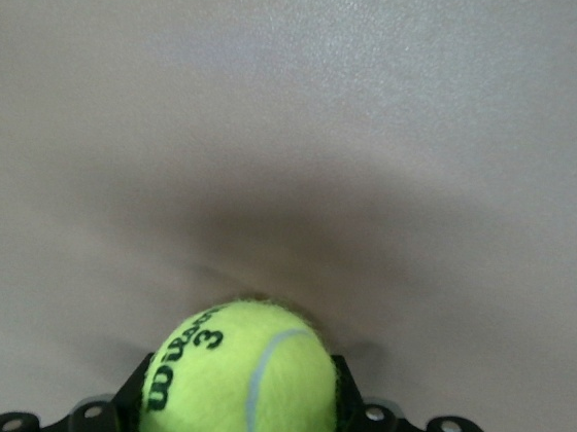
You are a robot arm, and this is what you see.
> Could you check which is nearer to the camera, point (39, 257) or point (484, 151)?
Point (484, 151).
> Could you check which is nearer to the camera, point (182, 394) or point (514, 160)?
Point (182, 394).
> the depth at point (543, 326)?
14.7 cm.
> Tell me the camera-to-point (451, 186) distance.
13.9 cm.
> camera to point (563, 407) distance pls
15.3 cm.
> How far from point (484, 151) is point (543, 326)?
6.9 cm.
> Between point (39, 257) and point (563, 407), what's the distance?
21.6 cm.
